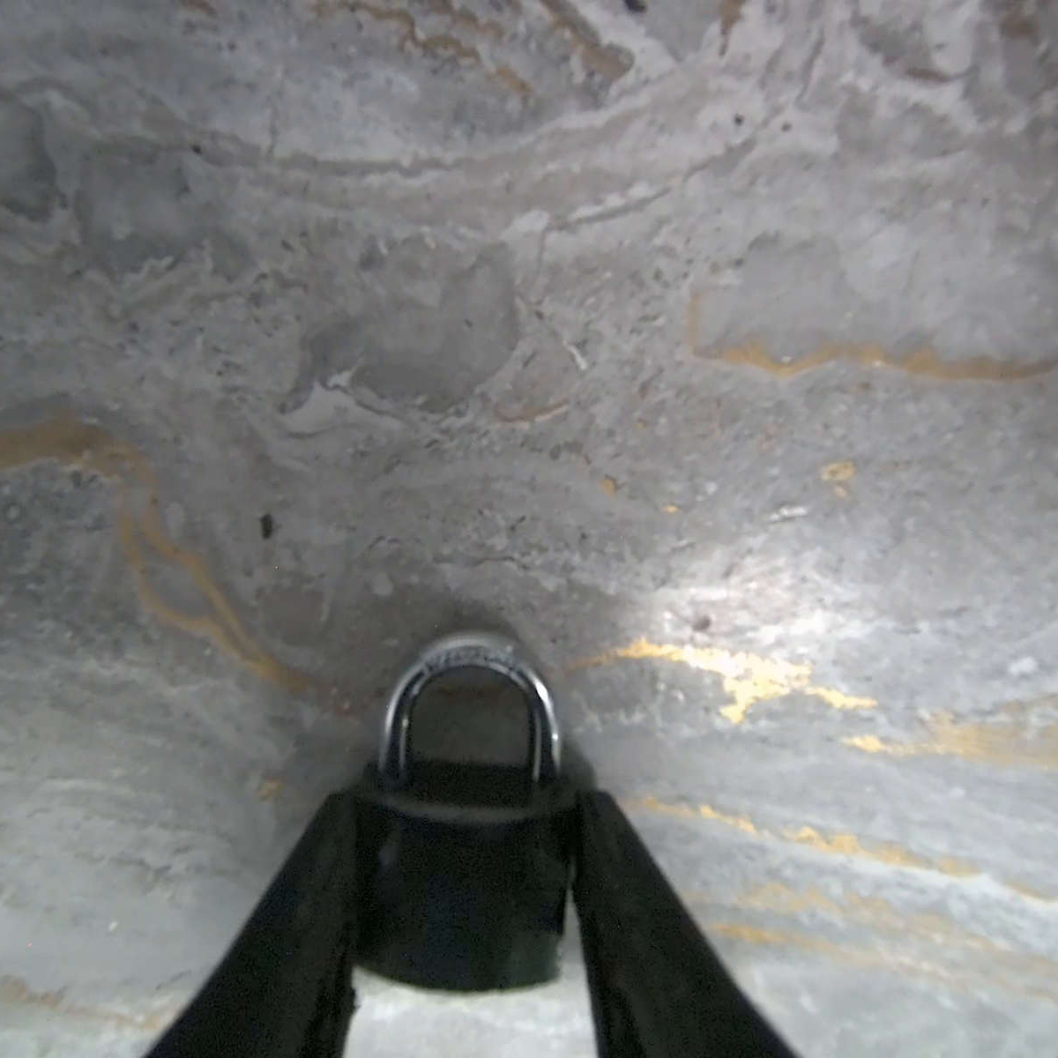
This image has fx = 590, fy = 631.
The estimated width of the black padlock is 3.2 centimetres.
